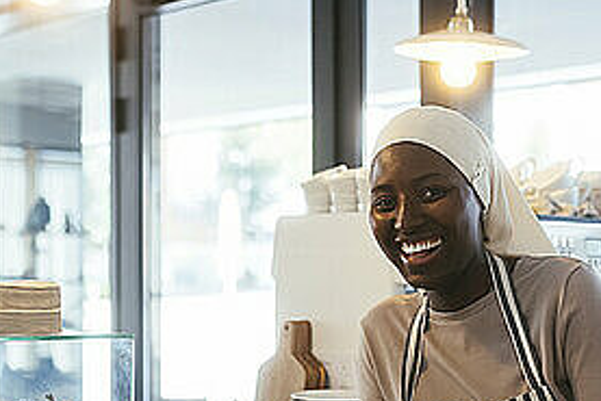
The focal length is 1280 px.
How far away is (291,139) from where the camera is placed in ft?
13.4

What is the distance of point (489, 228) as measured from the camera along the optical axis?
1.95 metres

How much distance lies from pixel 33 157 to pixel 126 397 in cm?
298

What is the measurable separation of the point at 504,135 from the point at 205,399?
4.85 ft

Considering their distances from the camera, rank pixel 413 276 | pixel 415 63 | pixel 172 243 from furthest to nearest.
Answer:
pixel 172 243
pixel 415 63
pixel 413 276

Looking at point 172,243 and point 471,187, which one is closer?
point 471,187

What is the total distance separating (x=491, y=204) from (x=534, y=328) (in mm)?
210

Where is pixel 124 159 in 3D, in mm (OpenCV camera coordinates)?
(-629, -146, 4638)

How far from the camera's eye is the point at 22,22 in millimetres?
4954

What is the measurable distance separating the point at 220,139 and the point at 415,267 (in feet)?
8.38

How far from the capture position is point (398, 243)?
1899mm

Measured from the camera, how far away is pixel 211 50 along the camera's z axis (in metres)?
4.39

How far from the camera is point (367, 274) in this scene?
266cm

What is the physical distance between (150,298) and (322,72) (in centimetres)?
113

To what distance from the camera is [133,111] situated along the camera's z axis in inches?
182

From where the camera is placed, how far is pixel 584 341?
5.90 ft

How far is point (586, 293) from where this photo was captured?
1.84 meters

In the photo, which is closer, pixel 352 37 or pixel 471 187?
pixel 471 187

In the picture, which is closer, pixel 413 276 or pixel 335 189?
pixel 413 276

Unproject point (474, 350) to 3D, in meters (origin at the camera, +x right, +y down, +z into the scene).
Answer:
(0.26, 0.22, 1.91)

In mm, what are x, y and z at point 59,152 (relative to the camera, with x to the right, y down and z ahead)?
(-900, -176, 4847)

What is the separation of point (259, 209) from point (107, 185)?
75 cm

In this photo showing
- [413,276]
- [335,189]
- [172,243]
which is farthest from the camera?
[172,243]
